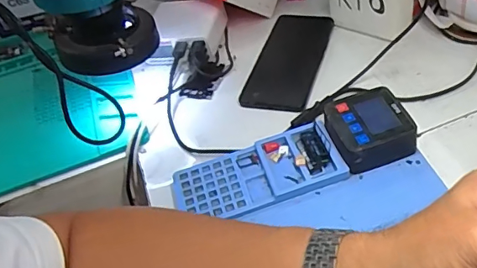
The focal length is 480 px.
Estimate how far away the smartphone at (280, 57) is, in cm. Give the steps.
Edge pixels: (304, 15), (268, 110)
Real span across the line of sight ≈ 11.8 cm
Apparent span = √((304 − 268)² + (110 − 15)²) = 102 px
Depth = focal length × real span / apparent span = 480 × 11.8 / 102 = 55.5 cm
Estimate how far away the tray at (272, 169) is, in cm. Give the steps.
Edge pixels: (174, 206), (334, 146)
Real span across the line of sight ≈ 15.4 cm
Apparent span = √((334 − 174)² + (206 − 146)²) = 171 px
Depth = focal length × real span / apparent span = 480 × 15.4 / 171 = 43.2 cm
